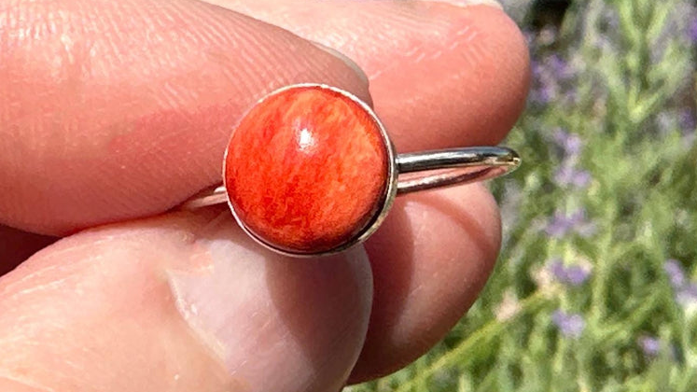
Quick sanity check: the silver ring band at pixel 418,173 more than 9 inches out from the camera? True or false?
false
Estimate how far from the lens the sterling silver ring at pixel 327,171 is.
3.2 inches
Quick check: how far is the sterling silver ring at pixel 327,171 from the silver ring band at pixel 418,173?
0.5 inches
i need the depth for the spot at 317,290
3.6 inches
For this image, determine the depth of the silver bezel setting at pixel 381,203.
3.2 inches
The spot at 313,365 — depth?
3.5 inches
